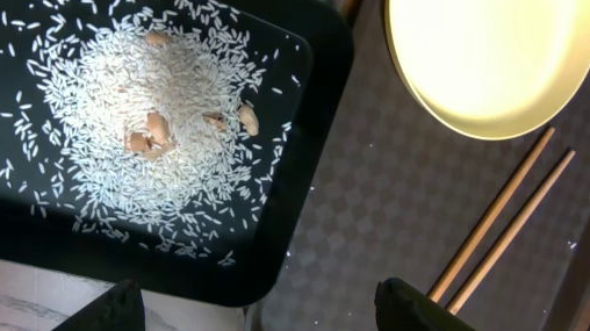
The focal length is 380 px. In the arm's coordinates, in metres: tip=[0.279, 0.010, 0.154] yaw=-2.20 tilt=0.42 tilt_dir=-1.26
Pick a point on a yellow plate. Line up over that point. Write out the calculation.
Yellow plate: pixel (495, 18)
Going straight down, the gripper lands at: (193, 187)
Gap right in the image ≈ 0.228 m
Gap up in the image ≈ 0.125 m
Image right, in the arm's axes = (cos(yaw), sin(yaw)) = (cos(-2.20), sin(-2.20)) = (-0.589, -0.808)
Image up, in the arm's axes = (-sin(yaw), cos(yaw)) = (0.808, -0.589)
Move = gap right × image right + gap up × image up = 0.228 × (-0.589, -0.808) + 0.125 × (0.808, -0.589) = (-0.033, -0.258) m
Target = tip + move = (0.279, 0.010) + (-0.033, -0.258) = (0.246, -0.248) m
Distance to move = √((-0.033)² + (-0.258)²) = 0.260 m
Already lined up (within 0.02 m)? 0.260 ≥ 0.02, so no
